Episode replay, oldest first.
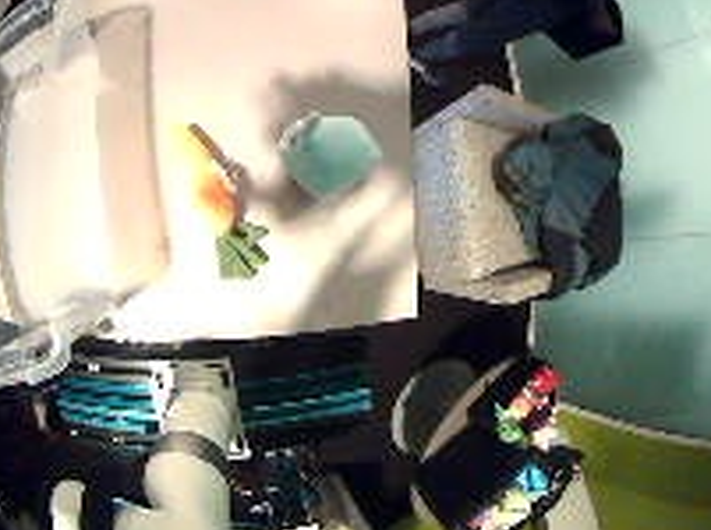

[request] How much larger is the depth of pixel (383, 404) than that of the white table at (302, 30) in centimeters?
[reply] 99 centimetres
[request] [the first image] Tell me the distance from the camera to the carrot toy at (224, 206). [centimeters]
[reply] 30 centimetres
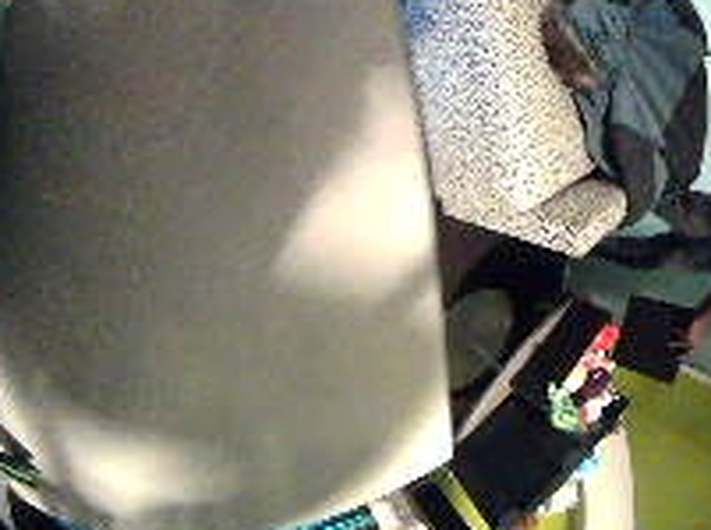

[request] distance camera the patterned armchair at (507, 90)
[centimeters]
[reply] 42 centimetres
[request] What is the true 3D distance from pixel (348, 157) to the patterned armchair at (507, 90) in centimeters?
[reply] 58 centimetres
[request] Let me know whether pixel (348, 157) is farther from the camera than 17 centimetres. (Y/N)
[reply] N
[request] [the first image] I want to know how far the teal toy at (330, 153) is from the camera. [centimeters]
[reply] 30 centimetres
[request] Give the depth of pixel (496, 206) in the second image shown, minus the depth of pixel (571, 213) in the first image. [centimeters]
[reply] -29 centimetres
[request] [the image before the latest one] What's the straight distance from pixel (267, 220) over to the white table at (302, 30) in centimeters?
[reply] 35 centimetres
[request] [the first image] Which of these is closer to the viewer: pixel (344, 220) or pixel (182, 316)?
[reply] Pixel (182, 316)
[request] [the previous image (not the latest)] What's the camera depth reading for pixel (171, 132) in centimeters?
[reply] 30 centimetres
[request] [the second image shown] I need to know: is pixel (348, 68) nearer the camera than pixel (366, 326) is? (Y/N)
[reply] Y
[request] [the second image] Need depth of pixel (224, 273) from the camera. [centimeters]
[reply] 7 centimetres
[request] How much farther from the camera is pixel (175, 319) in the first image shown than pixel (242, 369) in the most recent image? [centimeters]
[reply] 25 centimetres
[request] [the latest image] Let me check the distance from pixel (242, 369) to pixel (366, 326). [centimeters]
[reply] 4 centimetres
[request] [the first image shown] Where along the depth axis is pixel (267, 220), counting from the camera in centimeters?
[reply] 37 centimetres
